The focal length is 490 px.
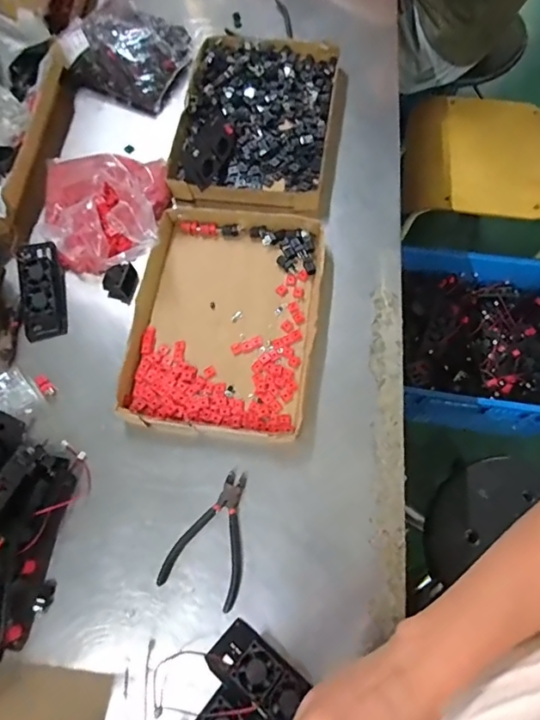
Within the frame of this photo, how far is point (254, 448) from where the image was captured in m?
0.59

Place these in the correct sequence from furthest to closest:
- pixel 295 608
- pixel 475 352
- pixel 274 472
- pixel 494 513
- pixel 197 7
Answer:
pixel 475 352, pixel 197 7, pixel 494 513, pixel 274 472, pixel 295 608

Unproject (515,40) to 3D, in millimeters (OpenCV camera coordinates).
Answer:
(608, -791, 1206)

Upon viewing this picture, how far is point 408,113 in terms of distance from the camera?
1306 mm

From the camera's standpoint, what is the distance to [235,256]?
70.0 cm

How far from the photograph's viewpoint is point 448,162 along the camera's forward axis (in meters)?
1.21

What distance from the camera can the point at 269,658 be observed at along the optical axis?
50.5 cm

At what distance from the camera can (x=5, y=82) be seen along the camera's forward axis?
2.542 ft

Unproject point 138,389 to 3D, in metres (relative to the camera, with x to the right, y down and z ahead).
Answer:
(-0.170, 0.038, 0.631)

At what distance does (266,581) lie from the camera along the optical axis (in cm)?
54.3

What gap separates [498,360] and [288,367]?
84.2 cm

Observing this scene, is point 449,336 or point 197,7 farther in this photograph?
point 449,336

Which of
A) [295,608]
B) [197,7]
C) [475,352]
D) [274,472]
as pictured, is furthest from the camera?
[475,352]

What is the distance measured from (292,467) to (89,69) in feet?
2.42

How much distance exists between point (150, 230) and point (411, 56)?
2.859ft

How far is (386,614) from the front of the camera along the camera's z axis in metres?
0.53

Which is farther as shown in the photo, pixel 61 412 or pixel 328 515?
pixel 61 412

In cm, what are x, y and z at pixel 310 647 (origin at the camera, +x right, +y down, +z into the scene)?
(4.3, 30.5, 51.6)

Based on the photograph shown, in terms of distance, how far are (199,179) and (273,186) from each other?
11.6cm

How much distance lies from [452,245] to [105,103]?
49.11 inches

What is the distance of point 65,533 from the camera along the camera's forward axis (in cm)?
58.5

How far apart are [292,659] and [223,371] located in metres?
0.34

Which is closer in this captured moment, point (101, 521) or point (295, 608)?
point (295, 608)
